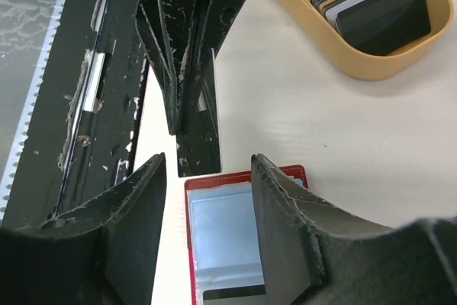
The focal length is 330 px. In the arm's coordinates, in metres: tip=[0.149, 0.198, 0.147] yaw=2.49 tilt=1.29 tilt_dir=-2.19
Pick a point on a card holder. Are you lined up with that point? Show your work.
Card holder: at (364, 66)
Spot straight below the gripper: (229, 206)
Gap right in the image ≈ 0.119 m
Gap up in the image ≈ 0.111 m
Image right, in the arm's axes = (cos(yaw), sin(yaw)) = (cos(2.49), sin(2.49)) = (-0.795, 0.606)
Image up, in the arm's axes = (-sin(yaw), cos(yaw)) = (-0.606, -0.795)
Move = gap right × image right + gap up × image up = 0.119 × (-0.795, 0.606) + 0.111 × (-0.606, -0.795) = (-0.162, -0.016) m
Goal = tip + move = (0.149, 0.198) + (-0.162, -0.016) = (-0.013, 0.182) m
Distance to move = √((-0.162)² + (-0.016)²) = 0.163 m
Lined up (within 0.02 m)? 0.163 ≥ 0.02, so no
